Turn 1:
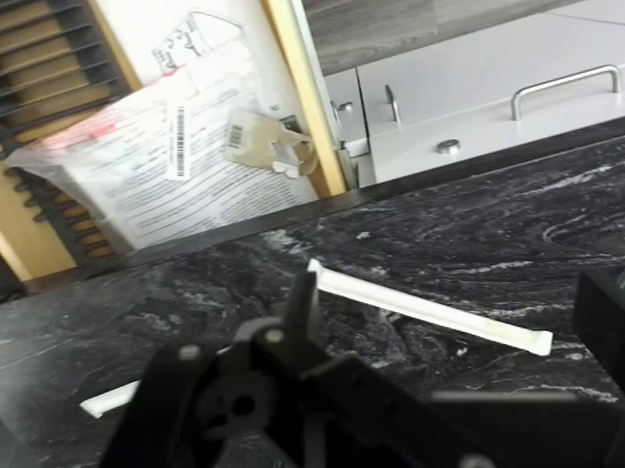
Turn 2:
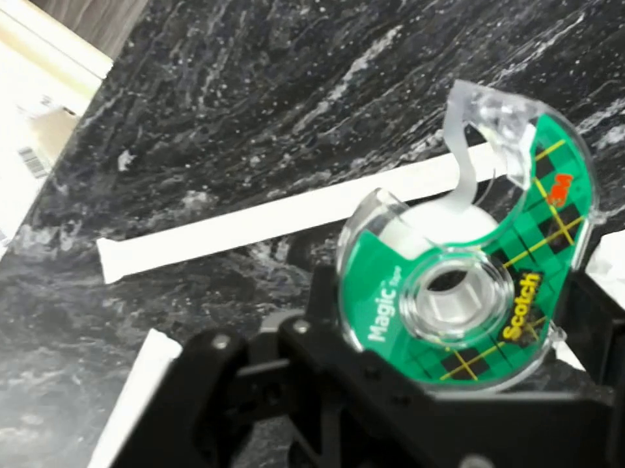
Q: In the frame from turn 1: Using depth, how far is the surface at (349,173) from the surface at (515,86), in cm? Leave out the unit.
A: 26.1
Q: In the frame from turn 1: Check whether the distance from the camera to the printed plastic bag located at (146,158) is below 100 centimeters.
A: Yes
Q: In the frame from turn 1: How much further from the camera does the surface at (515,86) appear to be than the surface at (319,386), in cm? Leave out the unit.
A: 47.1
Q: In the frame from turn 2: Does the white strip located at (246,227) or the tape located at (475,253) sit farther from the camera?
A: white strip
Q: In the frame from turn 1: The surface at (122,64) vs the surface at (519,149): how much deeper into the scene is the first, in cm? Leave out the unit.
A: 10.6
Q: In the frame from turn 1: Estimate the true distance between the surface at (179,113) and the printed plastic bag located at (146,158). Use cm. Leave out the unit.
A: 5.9
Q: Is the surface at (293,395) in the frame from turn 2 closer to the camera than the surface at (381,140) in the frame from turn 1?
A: Yes
